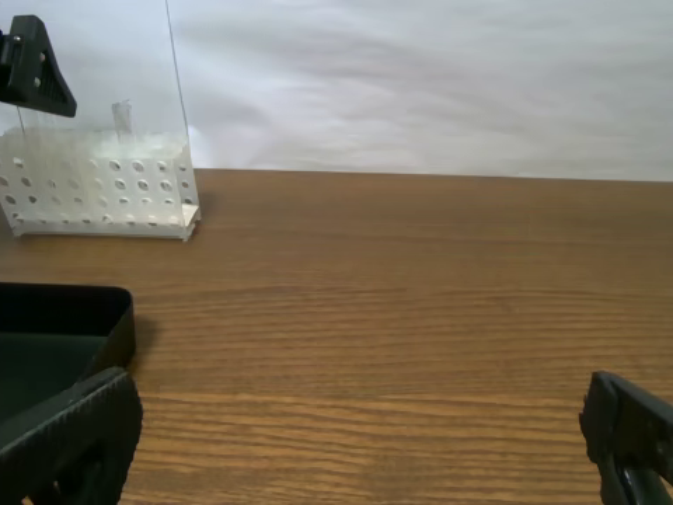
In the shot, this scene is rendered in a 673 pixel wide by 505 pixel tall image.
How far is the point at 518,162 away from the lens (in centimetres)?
61.1

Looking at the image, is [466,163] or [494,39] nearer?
[494,39]

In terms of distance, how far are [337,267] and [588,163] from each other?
0.40 metres

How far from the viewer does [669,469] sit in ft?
0.22

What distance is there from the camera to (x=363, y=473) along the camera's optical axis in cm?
26.2

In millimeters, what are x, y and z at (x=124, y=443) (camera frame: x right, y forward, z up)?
(-43, 95, -39)

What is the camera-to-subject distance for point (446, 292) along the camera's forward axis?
407 mm

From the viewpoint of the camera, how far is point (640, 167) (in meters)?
0.61

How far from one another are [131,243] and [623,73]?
0.60 m

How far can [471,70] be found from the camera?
0.55 metres

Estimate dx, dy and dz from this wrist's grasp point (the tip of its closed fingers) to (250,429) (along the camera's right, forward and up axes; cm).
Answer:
(-5.9, 18.8, -7.9)

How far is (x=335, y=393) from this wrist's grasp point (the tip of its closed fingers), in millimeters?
222

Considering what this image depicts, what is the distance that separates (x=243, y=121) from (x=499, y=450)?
49.0 centimetres

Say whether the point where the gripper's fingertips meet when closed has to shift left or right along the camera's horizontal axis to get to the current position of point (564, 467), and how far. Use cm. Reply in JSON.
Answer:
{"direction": "right", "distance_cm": 13.0}

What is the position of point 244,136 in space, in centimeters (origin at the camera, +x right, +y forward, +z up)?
(-12.0, 61.1, 15.2)

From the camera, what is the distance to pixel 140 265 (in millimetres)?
440

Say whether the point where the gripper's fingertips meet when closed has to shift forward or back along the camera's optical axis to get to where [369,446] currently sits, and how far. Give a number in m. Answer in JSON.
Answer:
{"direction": "forward", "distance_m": 0.178}

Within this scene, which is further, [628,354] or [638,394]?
[628,354]

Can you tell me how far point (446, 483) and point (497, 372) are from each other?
0.10 meters

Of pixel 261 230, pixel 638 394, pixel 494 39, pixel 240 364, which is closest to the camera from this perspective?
pixel 638 394

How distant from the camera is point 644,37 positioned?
518 millimetres

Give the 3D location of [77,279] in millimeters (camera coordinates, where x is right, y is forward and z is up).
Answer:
(-231, 420, -25)

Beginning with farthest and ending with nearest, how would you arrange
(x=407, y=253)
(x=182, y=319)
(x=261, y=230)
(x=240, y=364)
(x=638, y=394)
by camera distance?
1. (x=261, y=230)
2. (x=407, y=253)
3. (x=182, y=319)
4. (x=240, y=364)
5. (x=638, y=394)

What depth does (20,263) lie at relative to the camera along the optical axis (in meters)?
0.44

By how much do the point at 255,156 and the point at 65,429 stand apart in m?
0.57

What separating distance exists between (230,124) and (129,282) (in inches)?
10.69

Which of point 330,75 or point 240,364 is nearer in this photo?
point 240,364
